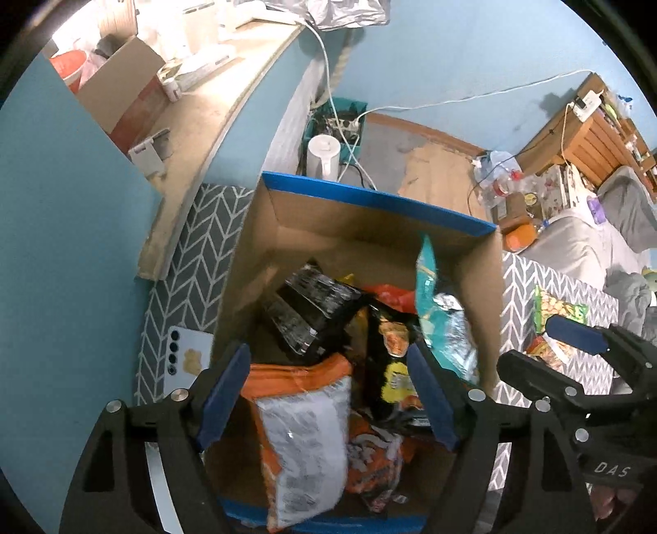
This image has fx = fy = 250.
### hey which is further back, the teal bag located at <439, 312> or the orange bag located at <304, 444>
the teal bag

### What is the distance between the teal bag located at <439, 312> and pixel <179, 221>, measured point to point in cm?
30.2 cm

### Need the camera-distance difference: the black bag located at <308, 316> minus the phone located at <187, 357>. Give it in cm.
-6.3 cm

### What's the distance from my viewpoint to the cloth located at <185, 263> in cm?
28.5 cm

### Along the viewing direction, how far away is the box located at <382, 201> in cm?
20.4 cm

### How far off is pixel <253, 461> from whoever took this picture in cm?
23.0 cm

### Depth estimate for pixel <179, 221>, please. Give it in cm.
27.3 cm

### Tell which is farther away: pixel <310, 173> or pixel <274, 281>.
pixel <310, 173>

